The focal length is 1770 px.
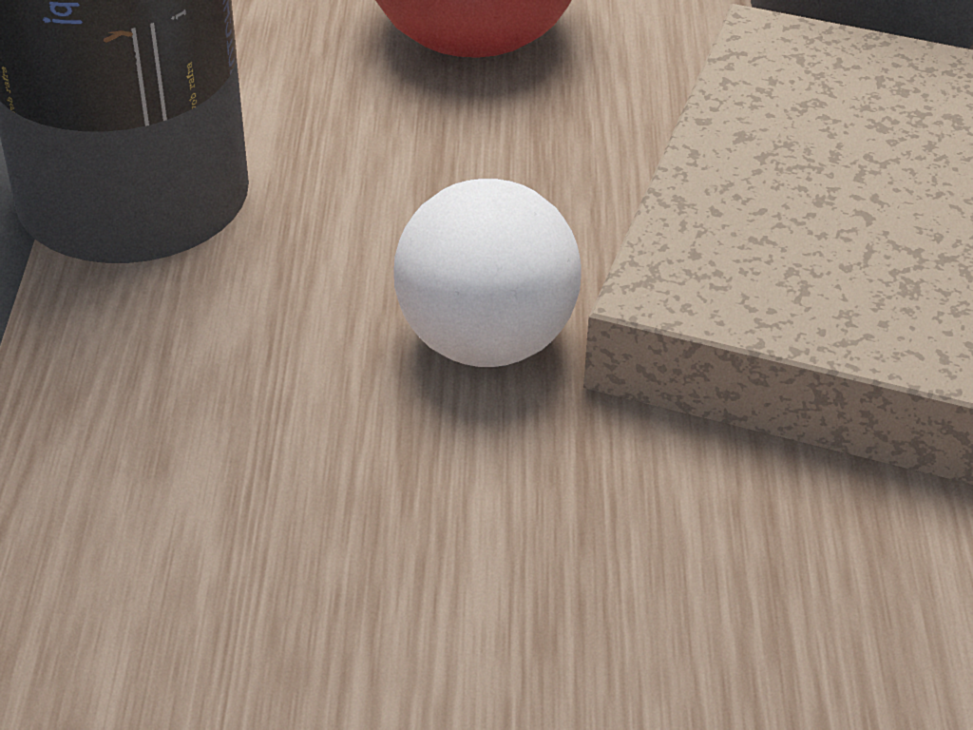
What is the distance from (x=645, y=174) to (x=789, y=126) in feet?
0.139

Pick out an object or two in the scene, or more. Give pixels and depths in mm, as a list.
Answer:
- ball [487, 272]: 383 mm

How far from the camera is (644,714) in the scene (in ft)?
1.126

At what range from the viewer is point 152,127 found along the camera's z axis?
0.414 metres

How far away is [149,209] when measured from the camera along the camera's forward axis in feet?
1.407

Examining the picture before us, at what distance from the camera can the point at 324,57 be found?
1.657 feet

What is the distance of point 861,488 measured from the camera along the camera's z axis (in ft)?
1.271

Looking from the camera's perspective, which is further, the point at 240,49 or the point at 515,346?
the point at 240,49

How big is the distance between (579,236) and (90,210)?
0.121 meters

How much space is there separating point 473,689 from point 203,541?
6.8 cm

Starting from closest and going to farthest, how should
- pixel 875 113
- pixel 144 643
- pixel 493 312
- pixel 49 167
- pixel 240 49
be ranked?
pixel 144 643, pixel 493 312, pixel 49 167, pixel 875 113, pixel 240 49

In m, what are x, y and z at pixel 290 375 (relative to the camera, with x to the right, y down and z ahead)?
(-0.045, 0.003, 0.410)

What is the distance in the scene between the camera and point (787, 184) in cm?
42.7

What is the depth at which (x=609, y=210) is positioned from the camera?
1.497 feet

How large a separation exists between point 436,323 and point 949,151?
0.141m

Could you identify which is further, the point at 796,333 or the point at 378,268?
the point at 378,268

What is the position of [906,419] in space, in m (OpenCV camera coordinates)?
(0.090, 0.012, 0.381)

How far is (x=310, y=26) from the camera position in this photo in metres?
0.517
